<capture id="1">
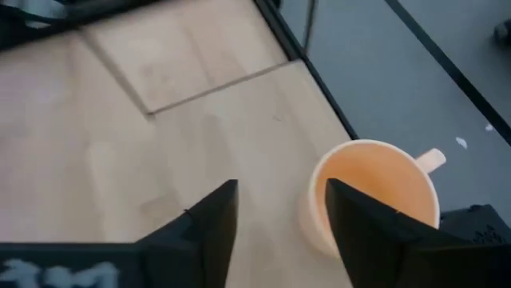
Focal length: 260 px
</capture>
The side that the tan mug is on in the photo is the right.
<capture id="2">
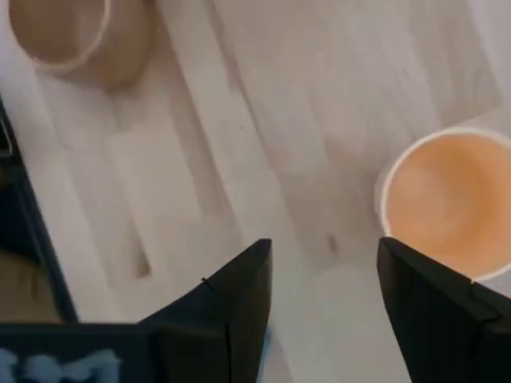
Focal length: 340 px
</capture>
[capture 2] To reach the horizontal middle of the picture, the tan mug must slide right.
